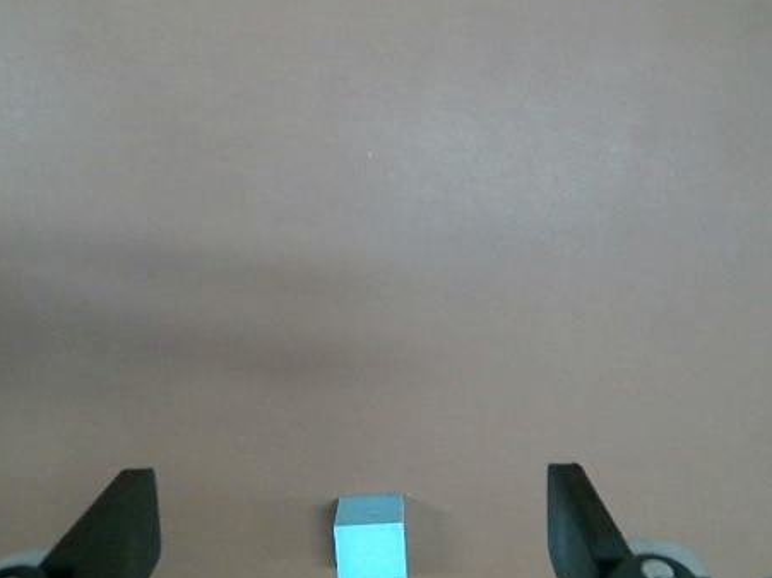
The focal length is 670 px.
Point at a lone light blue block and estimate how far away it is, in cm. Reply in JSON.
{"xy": [372, 541], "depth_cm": 57.6}
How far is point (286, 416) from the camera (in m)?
0.627
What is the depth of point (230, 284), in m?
0.620
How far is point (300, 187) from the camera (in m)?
0.616
